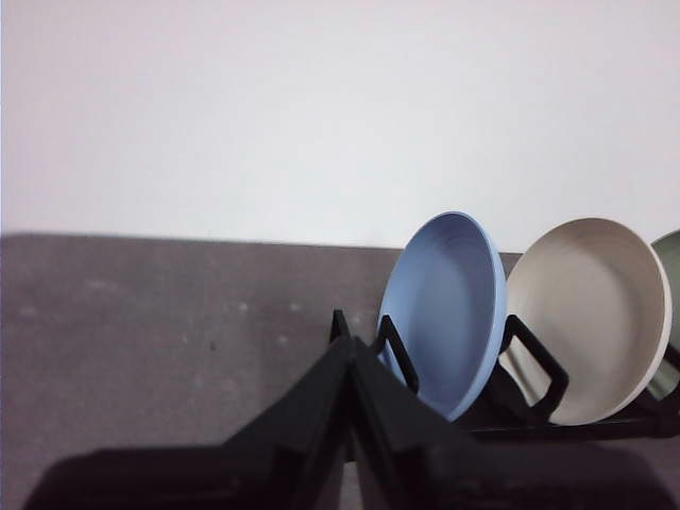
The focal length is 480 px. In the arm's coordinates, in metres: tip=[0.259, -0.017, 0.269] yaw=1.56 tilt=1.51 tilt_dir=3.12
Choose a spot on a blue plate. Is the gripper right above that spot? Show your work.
Blue plate: pixel (444, 292)
Spot straight below the gripper: below the image
Error right in the image ≈ 0.111 m
Error up in the image ≈ 0.313 m
Image right, in the arm's axes = (cos(yaw), sin(yaw)) = (cos(1.56), sin(1.56)) = (0.011, 1.000)
Image up, in the arm's axes = (-sin(yaw), cos(yaw)) = (-1.000, 0.011)
Move = error right × image right + error up × image up = 0.111 × (0.011, 1.000) + 0.313 × (-1.000, 0.011) = (-0.312, 0.114) m
New position = tip + move = (0.259, -0.017) + (-0.312, 0.114) = (-0.053, 0.097) m
Distance to move = √((-0.312)² + 0.114²) = 0.332 m
Lined up (within 0.02 m)? 0.332 ≥ 0.02, so no
